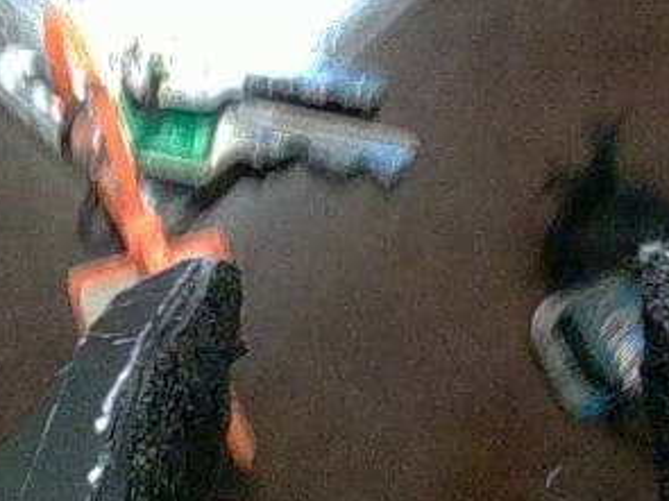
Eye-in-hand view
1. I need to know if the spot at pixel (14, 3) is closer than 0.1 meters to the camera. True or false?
false
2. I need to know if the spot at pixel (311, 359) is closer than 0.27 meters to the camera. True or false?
true
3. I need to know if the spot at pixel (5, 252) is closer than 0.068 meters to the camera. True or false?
false
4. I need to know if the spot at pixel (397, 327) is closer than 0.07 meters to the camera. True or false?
false
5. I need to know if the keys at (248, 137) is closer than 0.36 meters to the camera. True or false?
true
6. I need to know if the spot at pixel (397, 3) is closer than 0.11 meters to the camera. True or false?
false
